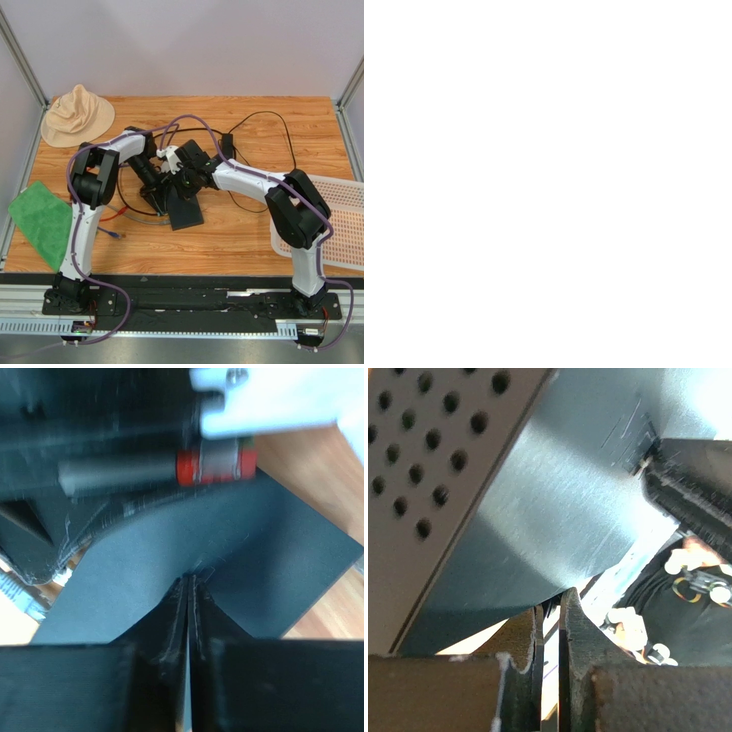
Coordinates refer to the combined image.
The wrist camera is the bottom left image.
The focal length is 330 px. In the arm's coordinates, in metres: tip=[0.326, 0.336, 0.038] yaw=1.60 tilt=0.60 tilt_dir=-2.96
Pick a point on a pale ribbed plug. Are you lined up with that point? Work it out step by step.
Pale ribbed plug: pixel (15, 591)
Spot straight below the gripper: (192, 567)
Offset right in the picture ≈ -0.105 m
Offset up in the picture ≈ -0.018 m
Picture right, in the arm's axes = (cos(yaw), sin(yaw)) = (cos(1.60), sin(1.60)) = (-0.029, 1.000)
Picture up, in the arm's axes = (-sin(yaw), cos(yaw)) = (-1.000, -0.029)
Move = offset right × picture right + offset up × picture up = -0.105 × (-0.029, 1.000) + (-0.018) × (-1.000, -0.029) = (0.021, -0.104) m
New position = tip + move = (0.326, 0.336) + (0.021, -0.104) = (0.347, 0.232) m
Distance to move = √(0.021² + (-0.104)²) = 0.106 m
Lined up (within 0.02 m)? 0.106 ≥ 0.02, so no
